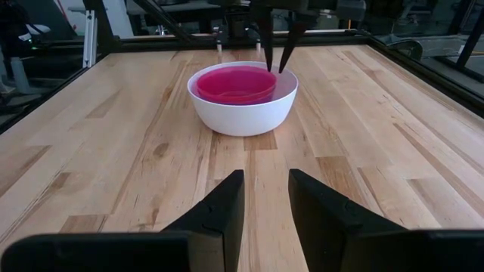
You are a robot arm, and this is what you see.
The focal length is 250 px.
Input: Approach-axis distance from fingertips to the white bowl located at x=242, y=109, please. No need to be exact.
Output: It's 20 cm.
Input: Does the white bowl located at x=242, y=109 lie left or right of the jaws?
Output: The white bowl located at x=242, y=109? left.
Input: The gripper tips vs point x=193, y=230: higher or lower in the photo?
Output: In the photo, the gripper tips appear higher than point x=193, y=230.
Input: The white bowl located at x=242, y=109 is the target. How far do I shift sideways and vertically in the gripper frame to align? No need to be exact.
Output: Shift 2 cm to the left and 2 cm down.
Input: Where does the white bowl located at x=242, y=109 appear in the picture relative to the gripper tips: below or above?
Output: The white bowl located at x=242, y=109 appears above the gripper tips in the picture.
